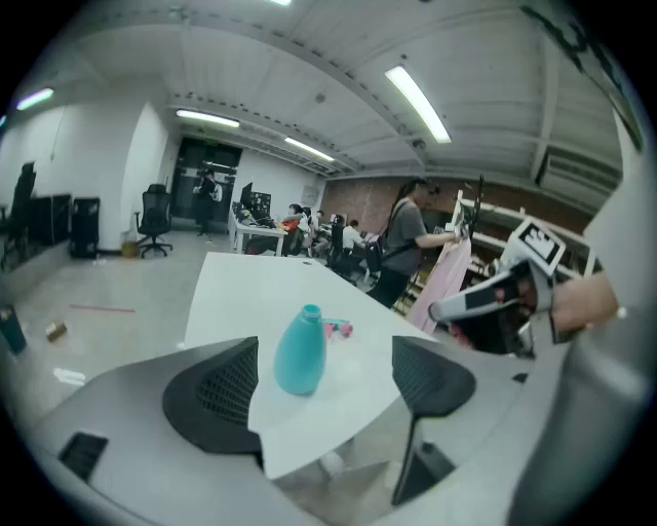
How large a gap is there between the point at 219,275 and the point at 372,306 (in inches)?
22.50

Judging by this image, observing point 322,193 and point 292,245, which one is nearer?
point 292,245

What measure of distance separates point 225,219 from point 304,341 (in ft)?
18.154

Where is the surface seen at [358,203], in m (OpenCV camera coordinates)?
(0.911, -1.702, 4.253)

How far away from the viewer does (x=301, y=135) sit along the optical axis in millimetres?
2986

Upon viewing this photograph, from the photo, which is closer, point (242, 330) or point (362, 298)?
point (242, 330)

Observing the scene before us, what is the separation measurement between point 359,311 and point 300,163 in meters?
5.303

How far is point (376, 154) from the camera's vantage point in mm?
3264

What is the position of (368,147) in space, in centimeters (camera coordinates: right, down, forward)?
(94.1, -266.4, 302.5)

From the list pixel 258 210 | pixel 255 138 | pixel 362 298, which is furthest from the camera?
pixel 255 138

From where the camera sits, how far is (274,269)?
67.8 centimetres

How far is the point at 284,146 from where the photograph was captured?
3507 millimetres

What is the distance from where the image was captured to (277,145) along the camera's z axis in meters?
3.409

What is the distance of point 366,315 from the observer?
1.621ft

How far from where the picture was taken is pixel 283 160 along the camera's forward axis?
4.578 meters

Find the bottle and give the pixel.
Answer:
(303, 352)

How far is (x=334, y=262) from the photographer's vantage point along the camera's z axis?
7.807 feet

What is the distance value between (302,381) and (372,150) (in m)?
4.204
